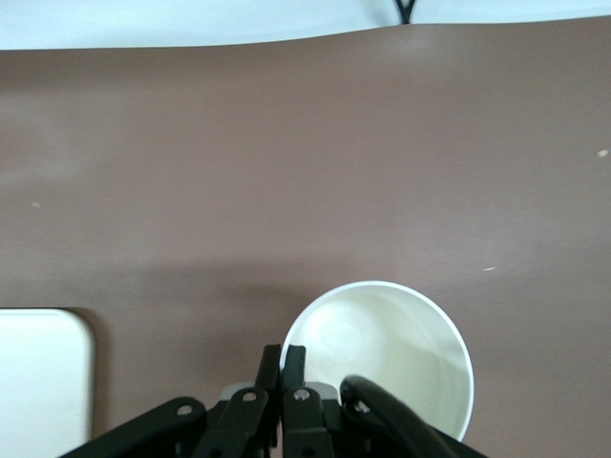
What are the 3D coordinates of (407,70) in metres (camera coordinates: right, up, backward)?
(0.083, 0.134, -0.306)

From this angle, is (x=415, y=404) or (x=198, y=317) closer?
(x=415, y=404)

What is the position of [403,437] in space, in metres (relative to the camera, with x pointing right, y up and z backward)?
(0.025, -0.053, -0.095)

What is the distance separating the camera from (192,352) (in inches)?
11.61

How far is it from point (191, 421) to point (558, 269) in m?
0.28

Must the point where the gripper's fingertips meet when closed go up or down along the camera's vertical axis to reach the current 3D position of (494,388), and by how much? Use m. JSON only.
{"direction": "down", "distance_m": 0.058}

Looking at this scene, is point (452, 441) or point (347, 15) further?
point (347, 15)

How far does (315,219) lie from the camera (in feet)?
0.98

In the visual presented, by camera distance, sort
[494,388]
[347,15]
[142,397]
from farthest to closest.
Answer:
[347,15], [142,397], [494,388]

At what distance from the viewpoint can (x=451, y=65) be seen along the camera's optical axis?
0.997 feet

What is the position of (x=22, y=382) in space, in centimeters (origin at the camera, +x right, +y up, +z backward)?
(-23.3, -12.4, -29.9)

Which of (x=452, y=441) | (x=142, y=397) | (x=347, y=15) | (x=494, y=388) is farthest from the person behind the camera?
(x=347, y=15)

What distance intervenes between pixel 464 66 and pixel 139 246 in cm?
30.9

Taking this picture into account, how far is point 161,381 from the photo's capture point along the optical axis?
0.29 m

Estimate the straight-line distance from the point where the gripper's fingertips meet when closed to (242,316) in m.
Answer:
0.14

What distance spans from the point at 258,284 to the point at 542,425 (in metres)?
0.23

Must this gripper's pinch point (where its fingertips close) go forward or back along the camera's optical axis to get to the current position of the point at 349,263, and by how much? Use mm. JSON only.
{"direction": "forward", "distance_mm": 129}

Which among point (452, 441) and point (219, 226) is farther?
point (219, 226)

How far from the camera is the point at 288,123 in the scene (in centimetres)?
31.0

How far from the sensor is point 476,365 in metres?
0.28

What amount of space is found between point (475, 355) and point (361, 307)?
13.7cm

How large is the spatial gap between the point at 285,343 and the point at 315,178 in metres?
0.17

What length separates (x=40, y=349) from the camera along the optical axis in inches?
11.81

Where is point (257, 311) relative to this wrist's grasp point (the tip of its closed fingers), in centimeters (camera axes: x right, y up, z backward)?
(-2.9, -0.5, -13.0)

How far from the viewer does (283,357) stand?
149mm

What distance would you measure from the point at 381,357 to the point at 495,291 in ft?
0.45

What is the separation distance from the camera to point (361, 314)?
198 millimetres
